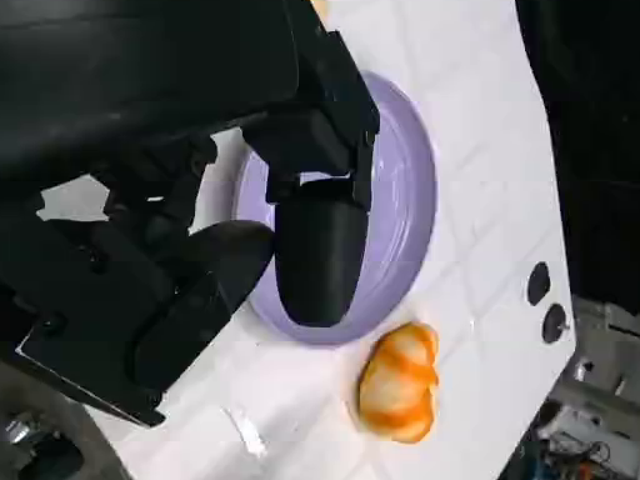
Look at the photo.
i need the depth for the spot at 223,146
Maybe 300 millimeters.
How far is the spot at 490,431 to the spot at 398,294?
My estimate is 323 millimeters.
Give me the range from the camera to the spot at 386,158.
The camera is 392 millimeters from the spot at 386,158.
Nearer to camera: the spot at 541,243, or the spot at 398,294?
It looks like the spot at 398,294 is nearer.
